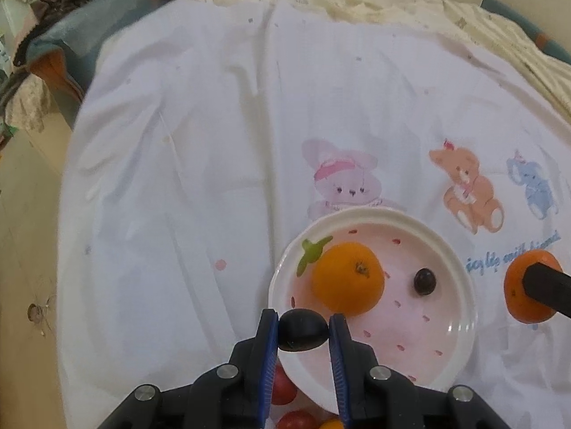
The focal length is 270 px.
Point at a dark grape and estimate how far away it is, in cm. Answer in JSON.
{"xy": [424, 281], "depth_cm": 25.0}
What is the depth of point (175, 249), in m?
0.240
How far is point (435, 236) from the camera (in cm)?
25.8
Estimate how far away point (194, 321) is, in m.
0.218
